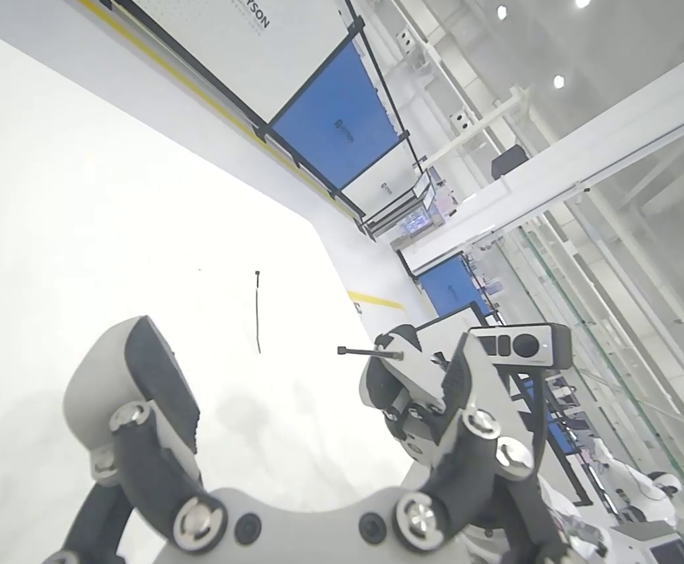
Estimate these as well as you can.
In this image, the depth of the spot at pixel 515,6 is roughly 4.25 m.
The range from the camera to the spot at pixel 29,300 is 0.18 m.
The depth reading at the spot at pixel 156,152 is 0.38 m.
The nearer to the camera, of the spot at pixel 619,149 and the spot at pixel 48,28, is the spot at pixel 48,28.
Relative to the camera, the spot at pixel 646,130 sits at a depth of 3.05 m.
